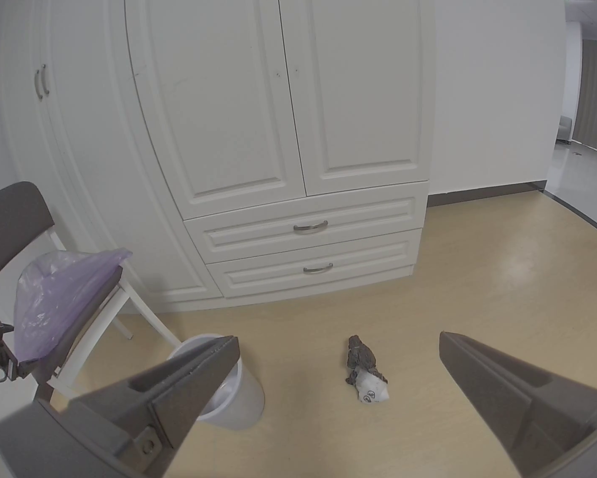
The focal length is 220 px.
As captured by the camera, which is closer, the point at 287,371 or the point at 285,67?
the point at 285,67

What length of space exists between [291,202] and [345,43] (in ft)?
1.471

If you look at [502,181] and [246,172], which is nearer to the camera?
[246,172]

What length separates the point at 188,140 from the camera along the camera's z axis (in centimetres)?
53.0

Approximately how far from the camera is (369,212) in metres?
0.668

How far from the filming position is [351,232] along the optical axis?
2.329 feet

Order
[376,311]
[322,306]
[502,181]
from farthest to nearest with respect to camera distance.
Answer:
1. [502,181]
2. [322,306]
3. [376,311]

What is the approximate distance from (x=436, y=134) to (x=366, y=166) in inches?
31.99

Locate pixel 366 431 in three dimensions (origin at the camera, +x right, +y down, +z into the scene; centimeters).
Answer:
(16.1, 52.6, 46.1)

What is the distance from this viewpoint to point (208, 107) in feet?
1.589

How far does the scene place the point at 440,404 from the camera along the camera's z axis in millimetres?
450

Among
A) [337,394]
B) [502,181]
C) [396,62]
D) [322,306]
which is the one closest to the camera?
[396,62]

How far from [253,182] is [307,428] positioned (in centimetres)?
70.9

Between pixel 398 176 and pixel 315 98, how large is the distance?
1.090 ft

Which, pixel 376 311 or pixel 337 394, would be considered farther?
pixel 376 311

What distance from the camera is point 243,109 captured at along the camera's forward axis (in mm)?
492

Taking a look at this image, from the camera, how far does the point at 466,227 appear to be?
105.0cm

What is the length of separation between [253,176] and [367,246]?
1.474 ft

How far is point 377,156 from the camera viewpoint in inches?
22.25

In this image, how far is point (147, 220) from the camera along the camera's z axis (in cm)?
66.1

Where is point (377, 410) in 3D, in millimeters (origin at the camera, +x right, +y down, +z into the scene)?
(203, 490, 499)

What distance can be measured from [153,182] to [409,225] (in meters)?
0.841

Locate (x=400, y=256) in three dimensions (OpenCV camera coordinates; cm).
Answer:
(39.4, 7.0, 78.7)
